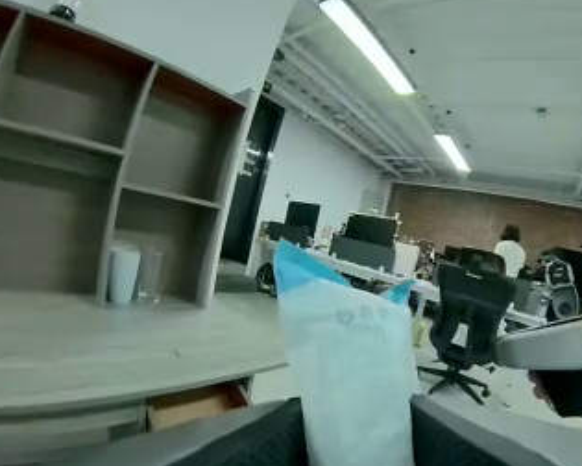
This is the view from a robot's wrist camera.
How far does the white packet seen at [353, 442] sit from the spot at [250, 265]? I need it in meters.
4.16 m.
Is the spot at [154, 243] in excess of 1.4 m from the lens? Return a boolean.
False
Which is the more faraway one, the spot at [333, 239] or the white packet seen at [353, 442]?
The spot at [333, 239].
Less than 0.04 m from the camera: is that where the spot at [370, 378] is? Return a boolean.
False
